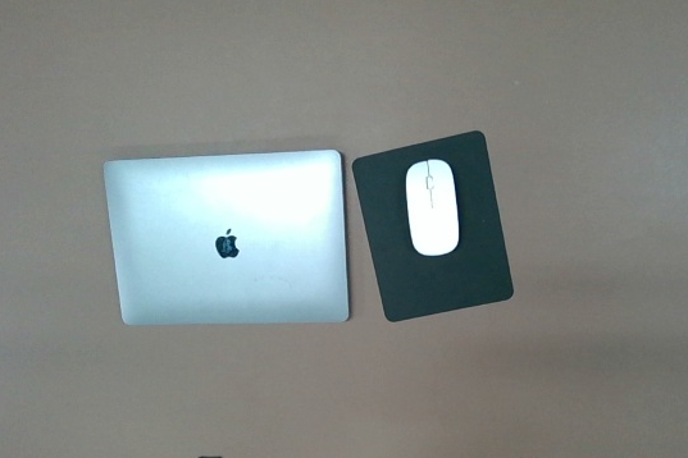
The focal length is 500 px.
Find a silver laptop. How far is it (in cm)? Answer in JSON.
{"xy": [227, 239], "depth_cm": 62.2}
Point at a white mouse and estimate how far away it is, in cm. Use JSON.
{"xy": [429, 179], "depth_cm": 58.0}
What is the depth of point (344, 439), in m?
0.665
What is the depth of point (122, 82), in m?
0.606
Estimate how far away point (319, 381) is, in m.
0.654
